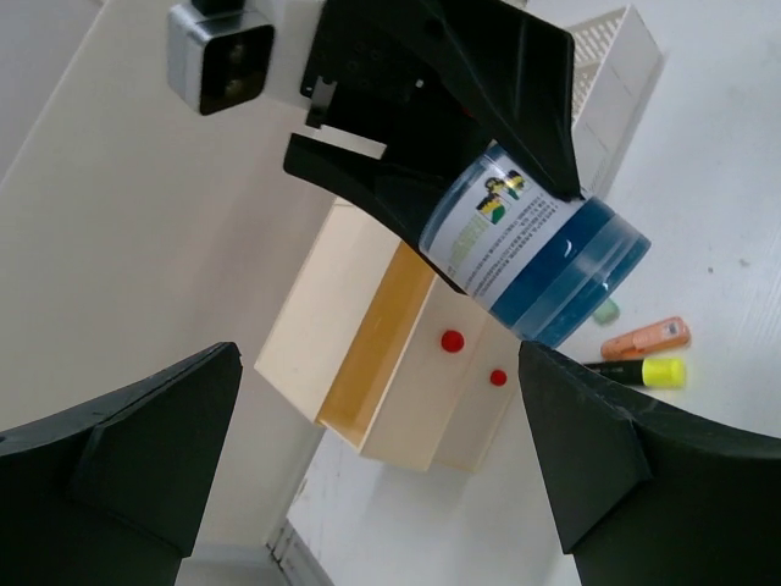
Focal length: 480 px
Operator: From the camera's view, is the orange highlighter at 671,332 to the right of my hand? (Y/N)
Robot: Y
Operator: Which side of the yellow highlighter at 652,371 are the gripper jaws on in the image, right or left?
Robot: left
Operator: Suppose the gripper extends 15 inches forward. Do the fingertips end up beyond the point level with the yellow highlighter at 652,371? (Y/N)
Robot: Y
